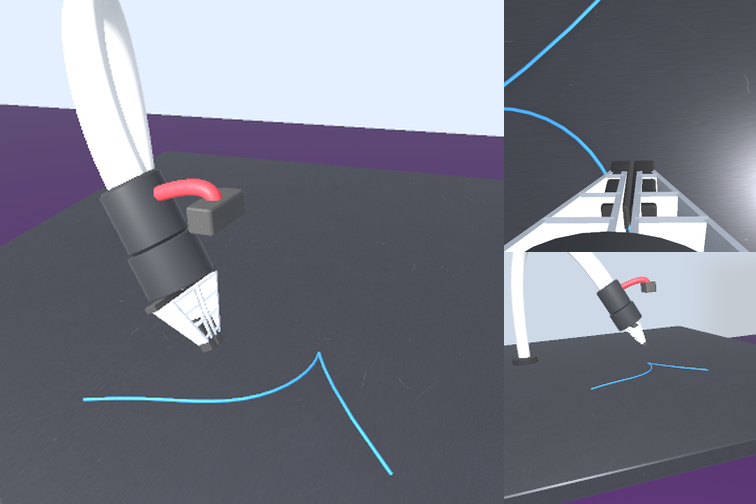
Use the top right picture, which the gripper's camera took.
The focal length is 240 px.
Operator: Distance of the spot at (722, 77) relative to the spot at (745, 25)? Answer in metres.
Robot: It comes to 0.053 metres.
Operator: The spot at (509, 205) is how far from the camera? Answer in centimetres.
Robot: It's about 21.8 centimetres away.
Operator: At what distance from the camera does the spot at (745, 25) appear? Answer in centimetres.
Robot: About 21.6 centimetres from the camera.
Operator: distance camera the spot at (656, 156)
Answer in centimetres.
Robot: Around 21.4 centimetres.
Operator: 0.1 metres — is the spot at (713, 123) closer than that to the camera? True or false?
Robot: false
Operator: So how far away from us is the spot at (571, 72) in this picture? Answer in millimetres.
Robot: I'd say 221 millimetres.
